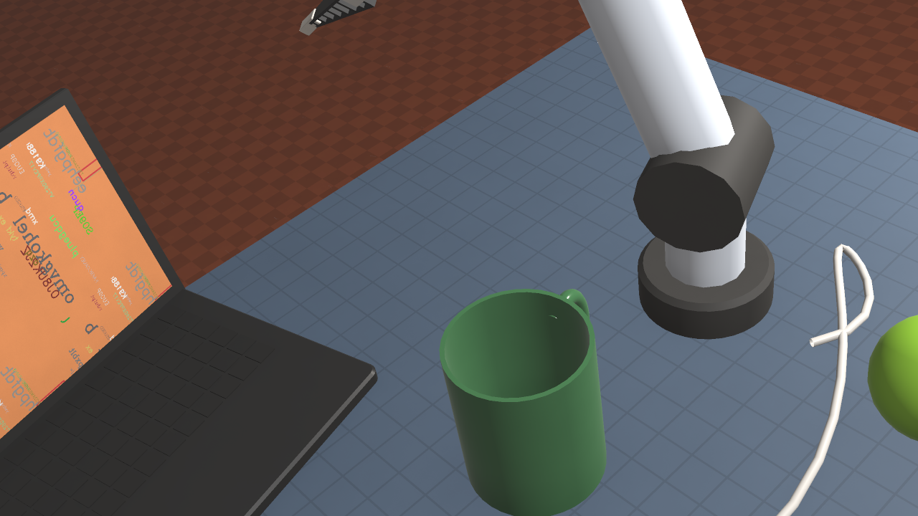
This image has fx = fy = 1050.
[request] From the camera's point of view, is the point at (32, 201) or the mug located at (536, 431) farther away?
[reply] The point at (32, 201).
[request] Is the point at (286, 481) at a shallower depth than the point at (168, 145)? True or false?
[reply] True.
[request] Please tell me the depth of the point at (255, 478) as seen from the camera. Report lengths in centimetres.
[reply] ~69.1 cm.
[request] What's the 3D distance the mug located at (536, 431) to the point at (255, 478)? Report lengths in centimetres.
[reply] ~20.7 cm.
[request] Distance of the point at (694, 216) from the lens? Report lengths in centimetres.
[reply] ~67.4 cm.
[request] Where along the depth axis is the point at (188, 395), counting from the camera? Report lengths in centimetres.
[reply] ~75.6 cm.
[request] Can you tell how far the point at (507, 492) is from the camera? Report lengths in centimetres.
[reply] ~63.8 cm.
